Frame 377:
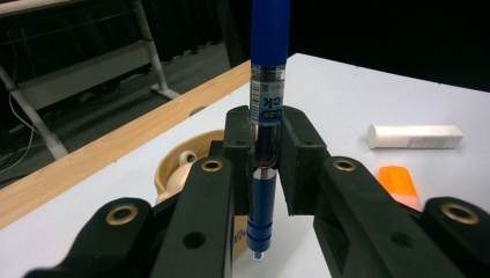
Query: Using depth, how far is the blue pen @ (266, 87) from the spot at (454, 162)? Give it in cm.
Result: 27.5 centimeters
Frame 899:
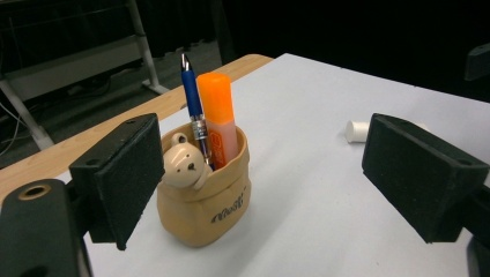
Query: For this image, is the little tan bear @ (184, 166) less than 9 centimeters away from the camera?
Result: nope
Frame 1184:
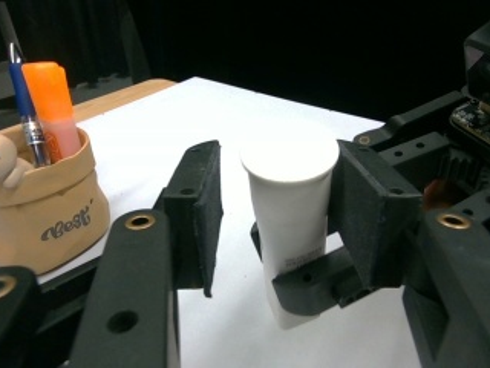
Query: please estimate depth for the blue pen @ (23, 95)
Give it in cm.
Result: 23.2 centimeters
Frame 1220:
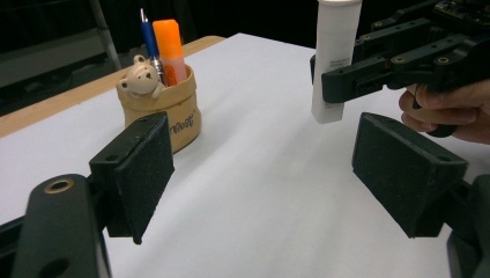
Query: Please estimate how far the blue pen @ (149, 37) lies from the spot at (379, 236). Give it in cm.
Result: 29.2 centimeters
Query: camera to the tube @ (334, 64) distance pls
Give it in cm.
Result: 16.3 centimeters
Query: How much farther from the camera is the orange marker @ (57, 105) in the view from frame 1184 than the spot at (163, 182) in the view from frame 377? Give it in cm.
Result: 5.1 centimeters
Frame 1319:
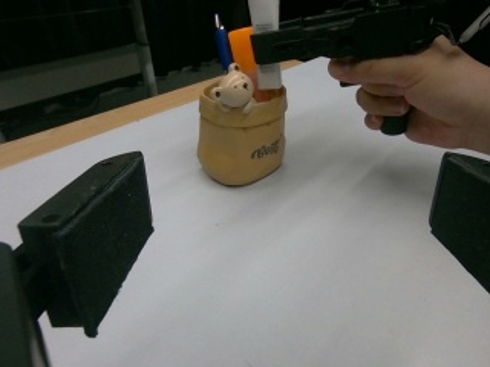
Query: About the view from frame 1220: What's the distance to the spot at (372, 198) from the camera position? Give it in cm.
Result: 23.0 centimeters
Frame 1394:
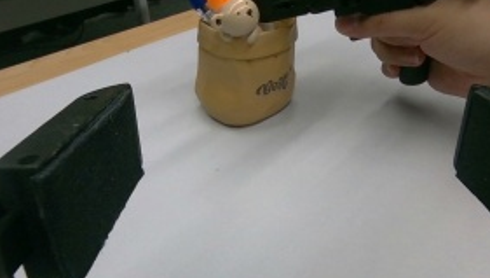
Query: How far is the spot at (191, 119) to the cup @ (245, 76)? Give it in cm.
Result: 6.7 centimeters
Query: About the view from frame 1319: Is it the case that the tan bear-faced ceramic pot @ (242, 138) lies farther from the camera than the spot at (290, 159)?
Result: nope
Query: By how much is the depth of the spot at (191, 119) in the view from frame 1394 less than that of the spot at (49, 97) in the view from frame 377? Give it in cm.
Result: 103.8 centimeters
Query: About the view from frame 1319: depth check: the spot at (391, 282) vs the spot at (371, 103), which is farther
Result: the spot at (371, 103)
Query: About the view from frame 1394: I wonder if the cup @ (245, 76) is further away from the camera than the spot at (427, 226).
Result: yep
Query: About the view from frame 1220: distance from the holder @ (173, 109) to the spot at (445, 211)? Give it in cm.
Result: 22.4 centimeters
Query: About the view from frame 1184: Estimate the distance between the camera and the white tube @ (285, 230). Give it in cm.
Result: 10.8 centimeters
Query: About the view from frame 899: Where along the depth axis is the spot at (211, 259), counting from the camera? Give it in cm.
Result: 20.4 centimeters
